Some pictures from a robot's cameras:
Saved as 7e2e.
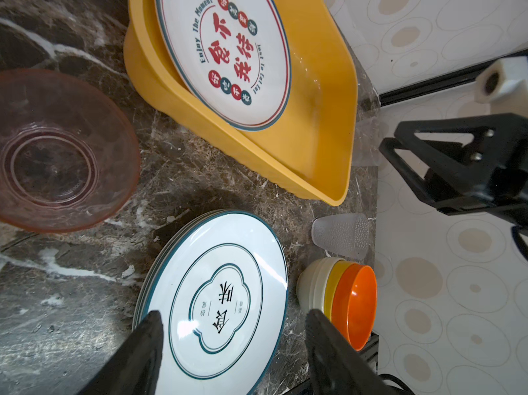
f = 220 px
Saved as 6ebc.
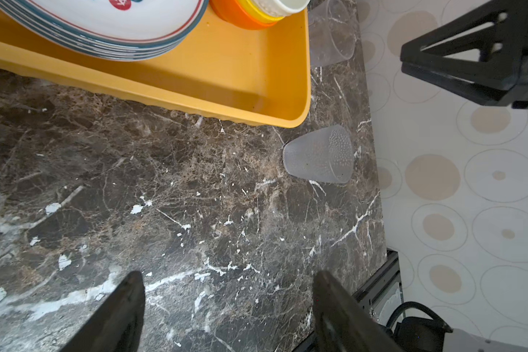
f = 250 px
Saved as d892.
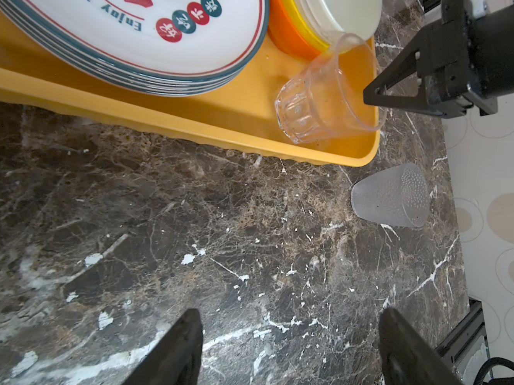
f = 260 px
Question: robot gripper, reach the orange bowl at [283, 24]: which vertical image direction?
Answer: up

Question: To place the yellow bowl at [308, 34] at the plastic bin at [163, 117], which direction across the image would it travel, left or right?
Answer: left

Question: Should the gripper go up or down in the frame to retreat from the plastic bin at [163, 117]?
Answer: down

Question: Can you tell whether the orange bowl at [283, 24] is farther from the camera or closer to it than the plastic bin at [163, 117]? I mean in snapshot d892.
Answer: farther

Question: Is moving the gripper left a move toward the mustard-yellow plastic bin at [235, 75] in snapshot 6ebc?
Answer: no

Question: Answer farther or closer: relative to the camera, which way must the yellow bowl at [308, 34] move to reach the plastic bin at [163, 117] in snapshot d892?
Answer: closer

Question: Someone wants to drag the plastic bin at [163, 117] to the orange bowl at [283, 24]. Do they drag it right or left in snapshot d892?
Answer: right

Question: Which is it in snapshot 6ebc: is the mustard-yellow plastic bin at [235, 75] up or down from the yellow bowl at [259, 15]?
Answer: down

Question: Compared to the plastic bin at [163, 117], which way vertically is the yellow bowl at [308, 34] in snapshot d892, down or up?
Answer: up

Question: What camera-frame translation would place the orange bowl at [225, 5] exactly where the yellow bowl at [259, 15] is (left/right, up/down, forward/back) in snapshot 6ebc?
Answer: right: 3.7 cm, then down: 1.3 cm, then back: 0.4 cm

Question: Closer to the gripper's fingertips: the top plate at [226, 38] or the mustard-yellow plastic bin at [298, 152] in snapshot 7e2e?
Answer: the top plate

